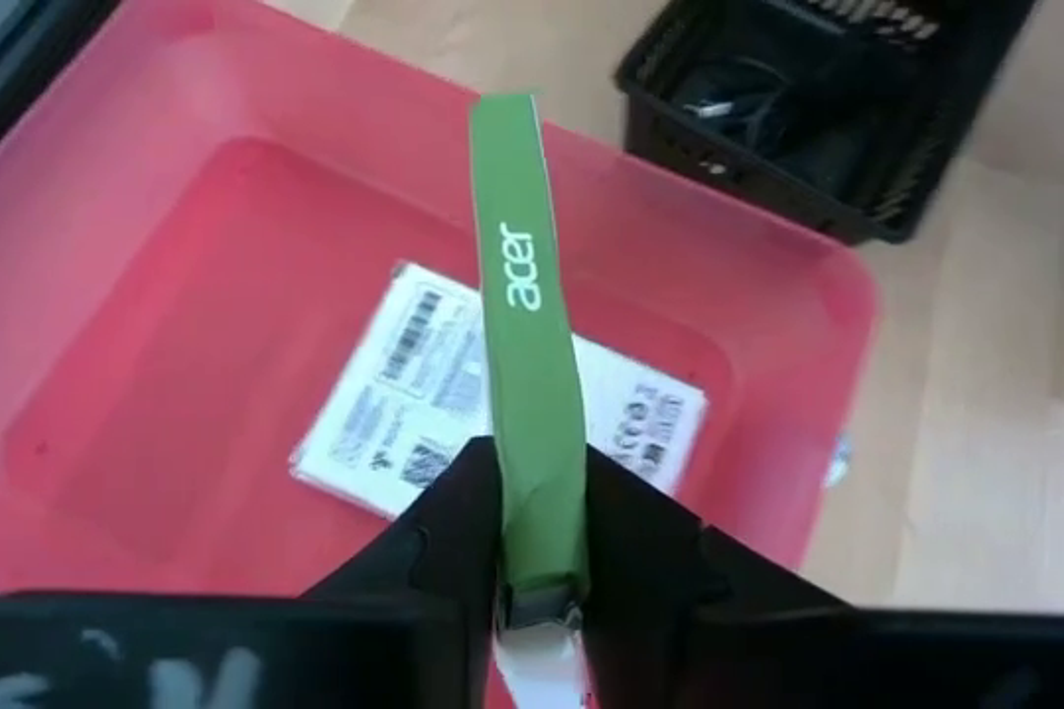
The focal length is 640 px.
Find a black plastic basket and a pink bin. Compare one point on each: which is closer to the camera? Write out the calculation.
Black plastic basket: pixel (929, 42), depth ≈ 27.4 cm
Pink bin: pixel (83, 357), depth ≈ 23.4 cm
Comparison: 23.4 < 27.4
Answer: pink bin
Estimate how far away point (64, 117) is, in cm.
20.3
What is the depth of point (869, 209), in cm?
23.0
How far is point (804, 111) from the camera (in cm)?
28.1
